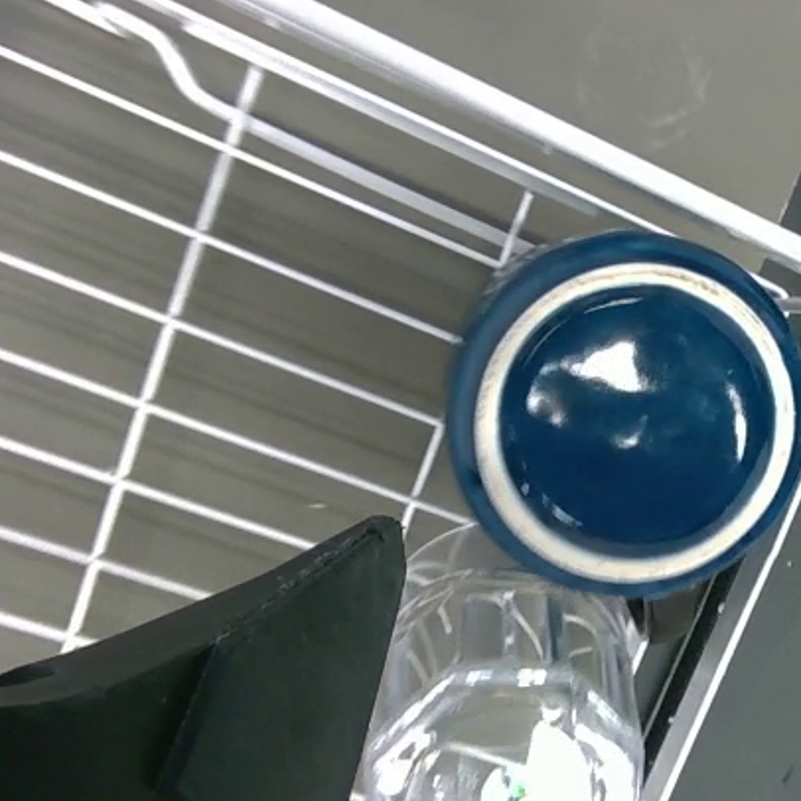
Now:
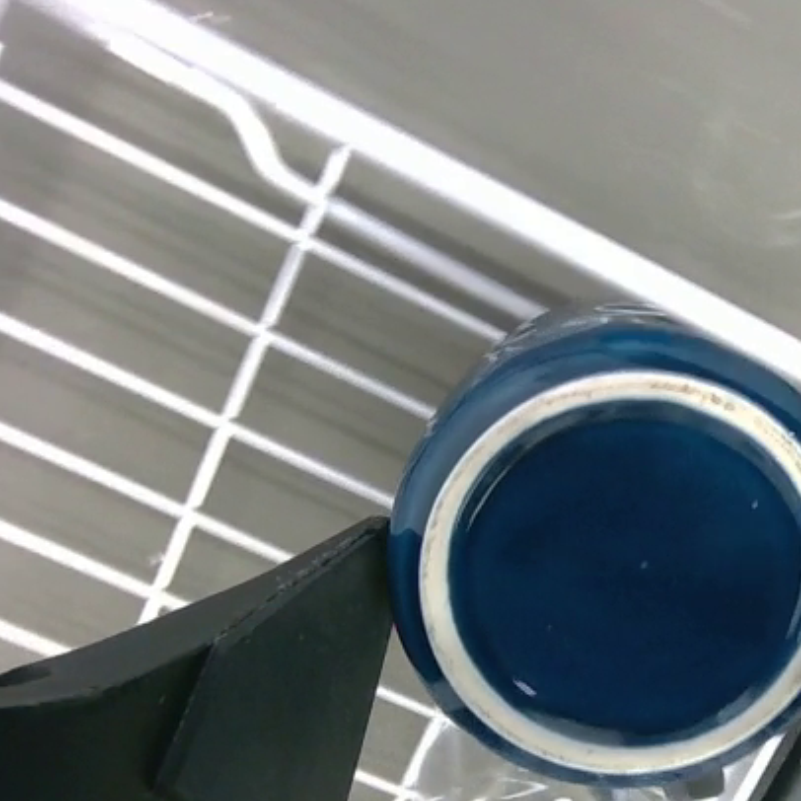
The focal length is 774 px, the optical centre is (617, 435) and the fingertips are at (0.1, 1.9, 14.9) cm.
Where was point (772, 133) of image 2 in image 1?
[640, 49]
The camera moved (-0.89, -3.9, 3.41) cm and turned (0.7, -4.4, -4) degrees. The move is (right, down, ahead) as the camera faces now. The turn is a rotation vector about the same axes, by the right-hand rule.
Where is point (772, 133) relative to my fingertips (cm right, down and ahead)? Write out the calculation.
In image 1: (640, 49)
Lens distortion: small
With the camera's turn undone = (640, 49) rotated by (-0.7, 4.4, 4) degrees = (726, 63)
Shift in y = 63 - 133 = -70 px
Pixels from centre = 63 - 435 = -372 px
Depth = (focal length · move down - pixels from centre · move ahead) / shift = (774 · (-3.9) - (-372) · 3.41) / (-70) = (-3018.6 - (-1268.52)) / (-70) = -1750.08 / (-70) = 25.0 cm
Right of the camera = (x - centre x) · depth / focal length = (772 - 617) · 25.0 / 774 = 5.0 cm
Down from the camera = (y - centre y) · depth / focal length = (133 - 435) · 25.0 / 774 = -9.8 cm
From the fingertips = (right, down, depth) - fingertips = (5.0, -9.8, 25.0) - (0.1, 1.9, 14.9) = (4.9, -11.7, 10.1) cm
Would closing now pinch that exact spot? no
